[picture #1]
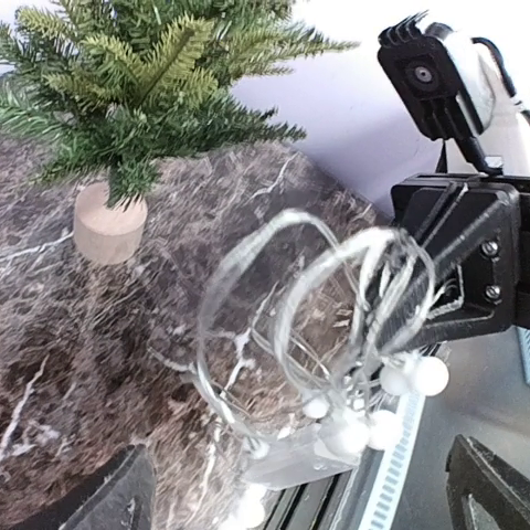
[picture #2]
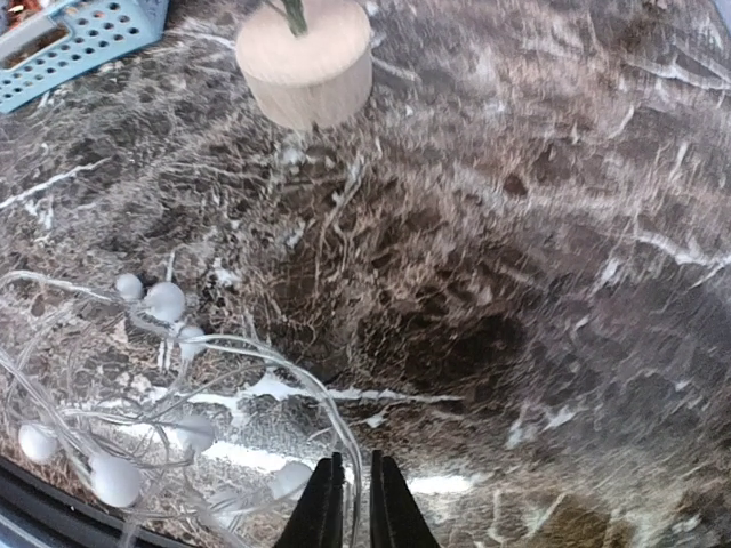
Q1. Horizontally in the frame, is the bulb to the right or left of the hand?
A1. left

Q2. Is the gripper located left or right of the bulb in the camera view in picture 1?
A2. left

